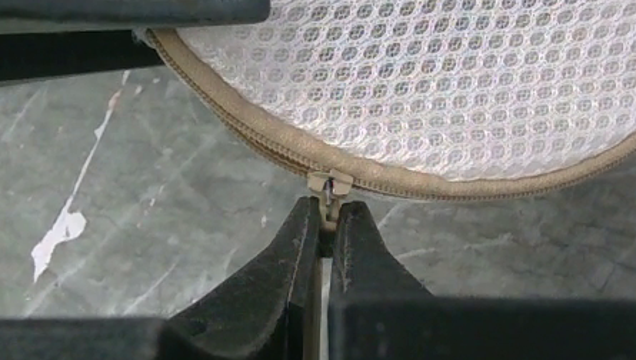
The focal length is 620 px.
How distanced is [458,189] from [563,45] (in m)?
0.042

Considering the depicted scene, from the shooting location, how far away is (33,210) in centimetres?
27.8

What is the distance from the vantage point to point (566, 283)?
0.750ft

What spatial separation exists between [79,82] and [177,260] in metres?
0.093

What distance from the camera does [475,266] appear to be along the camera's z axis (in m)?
0.236

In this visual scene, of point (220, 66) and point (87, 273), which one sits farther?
point (87, 273)

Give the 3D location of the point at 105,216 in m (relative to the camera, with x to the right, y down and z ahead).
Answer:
(-0.090, 0.015, 0.271)

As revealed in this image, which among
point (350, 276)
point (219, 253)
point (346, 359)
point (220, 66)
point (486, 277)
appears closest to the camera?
point (346, 359)

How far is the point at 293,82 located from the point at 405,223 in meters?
0.126

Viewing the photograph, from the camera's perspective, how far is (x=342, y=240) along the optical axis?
4.47 inches

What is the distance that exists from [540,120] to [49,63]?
113 millimetres

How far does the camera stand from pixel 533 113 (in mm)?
136

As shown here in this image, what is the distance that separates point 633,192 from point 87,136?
226mm

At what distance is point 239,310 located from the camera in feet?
0.270

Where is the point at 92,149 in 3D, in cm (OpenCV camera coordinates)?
(-9.7, -1.4, 27.5)

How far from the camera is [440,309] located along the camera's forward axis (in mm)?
34

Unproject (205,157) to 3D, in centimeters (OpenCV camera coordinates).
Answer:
(-4.7, -1.0, 26.4)

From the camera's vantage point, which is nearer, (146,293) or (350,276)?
(350,276)

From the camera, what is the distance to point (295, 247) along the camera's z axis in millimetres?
110

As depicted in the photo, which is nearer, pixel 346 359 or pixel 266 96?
pixel 346 359

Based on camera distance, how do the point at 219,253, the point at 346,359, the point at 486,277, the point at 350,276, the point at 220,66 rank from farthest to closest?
the point at 219,253 → the point at 486,277 → the point at 220,66 → the point at 350,276 → the point at 346,359

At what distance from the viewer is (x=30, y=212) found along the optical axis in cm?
27.8

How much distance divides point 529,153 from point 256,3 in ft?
0.222
